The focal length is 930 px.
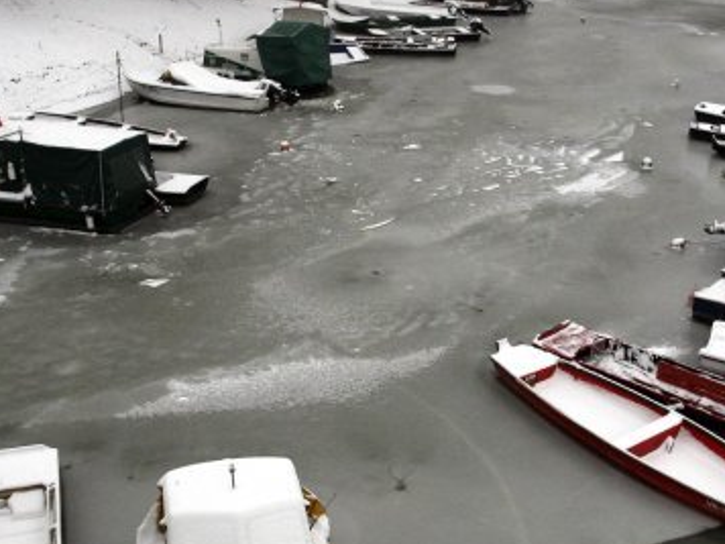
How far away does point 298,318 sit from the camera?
629 inches

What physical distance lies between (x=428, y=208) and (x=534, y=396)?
8.52 metres

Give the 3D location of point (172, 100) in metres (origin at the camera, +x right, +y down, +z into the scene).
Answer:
(-5.65, -5.05, 29.23)

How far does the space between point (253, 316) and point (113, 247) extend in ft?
14.5

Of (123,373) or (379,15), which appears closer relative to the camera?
(123,373)

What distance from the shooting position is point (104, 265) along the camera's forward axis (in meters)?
18.2

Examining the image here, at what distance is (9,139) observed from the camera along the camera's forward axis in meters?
20.1

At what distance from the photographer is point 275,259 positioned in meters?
18.3

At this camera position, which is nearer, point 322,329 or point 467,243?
point 322,329

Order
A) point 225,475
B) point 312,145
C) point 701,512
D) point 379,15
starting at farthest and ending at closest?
point 379,15 > point 312,145 > point 701,512 > point 225,475

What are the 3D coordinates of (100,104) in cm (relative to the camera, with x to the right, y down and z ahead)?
(-779, -492, 2936)

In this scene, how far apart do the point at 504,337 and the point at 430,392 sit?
84.2 inches

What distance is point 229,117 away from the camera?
28278 mm

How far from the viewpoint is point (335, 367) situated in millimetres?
14404

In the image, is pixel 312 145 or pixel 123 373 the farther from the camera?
pixel 312 145

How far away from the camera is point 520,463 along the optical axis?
1214 cm

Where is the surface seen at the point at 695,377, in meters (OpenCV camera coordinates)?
(4.82, 1.54, 13.02)

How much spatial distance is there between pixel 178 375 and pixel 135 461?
7.20 feet

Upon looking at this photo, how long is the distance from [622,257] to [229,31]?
24.3m

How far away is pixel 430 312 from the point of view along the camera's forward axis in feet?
52.8

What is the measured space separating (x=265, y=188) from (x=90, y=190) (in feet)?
14.3

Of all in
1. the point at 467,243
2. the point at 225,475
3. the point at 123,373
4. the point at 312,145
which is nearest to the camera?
the point at 225,475

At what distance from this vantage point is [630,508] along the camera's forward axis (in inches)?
444
